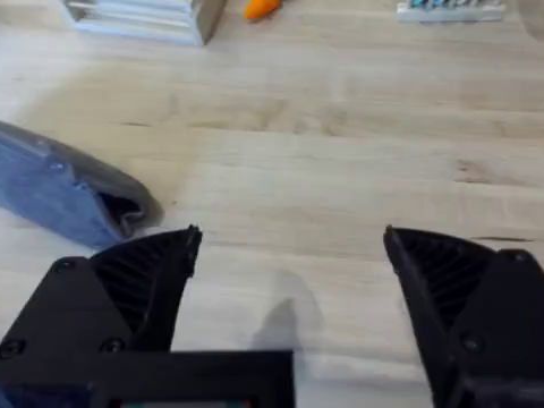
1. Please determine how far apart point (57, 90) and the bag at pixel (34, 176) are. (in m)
Straight line: 0.185 meters.
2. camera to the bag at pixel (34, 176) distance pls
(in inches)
Its depth is about 14.8 inches.
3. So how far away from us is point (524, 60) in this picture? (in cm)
Approximately 46.6 centimeters.
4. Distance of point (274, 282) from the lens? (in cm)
Its depth is about 39.3 centimeters.
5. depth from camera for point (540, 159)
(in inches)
It's about 16.3 inches away.
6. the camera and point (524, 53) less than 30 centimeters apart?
no
